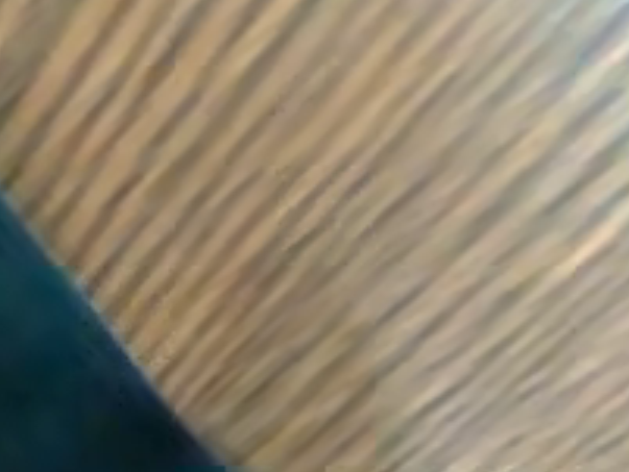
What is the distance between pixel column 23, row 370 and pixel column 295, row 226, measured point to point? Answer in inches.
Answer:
About 1.1 in.
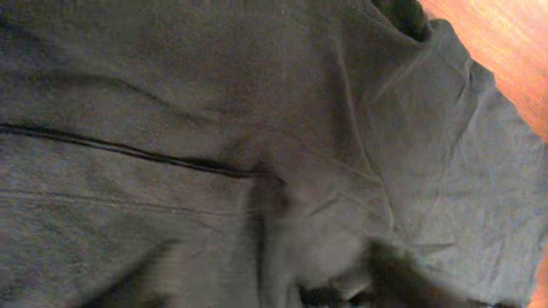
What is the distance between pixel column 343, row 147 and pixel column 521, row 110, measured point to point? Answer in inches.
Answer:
About 11.9 in.
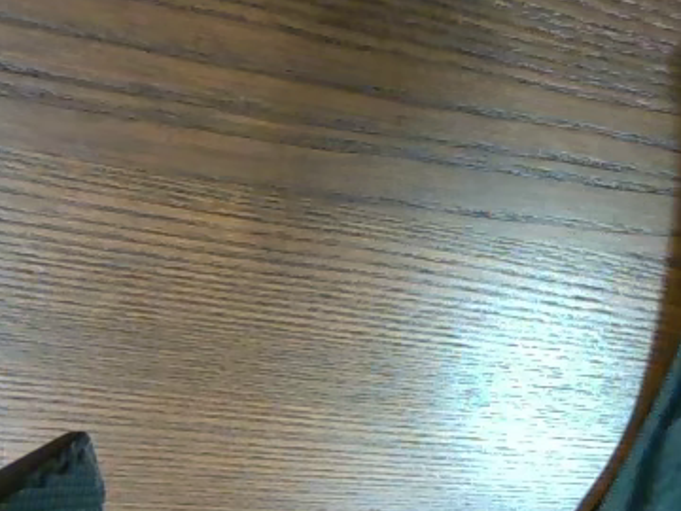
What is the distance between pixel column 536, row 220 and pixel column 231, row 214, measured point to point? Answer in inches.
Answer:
About 2.5 in.
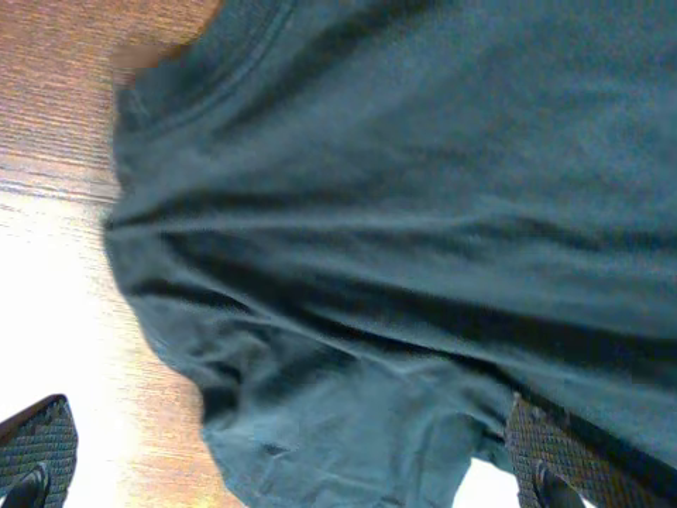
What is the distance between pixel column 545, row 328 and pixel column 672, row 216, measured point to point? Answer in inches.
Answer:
About 3.2 in.
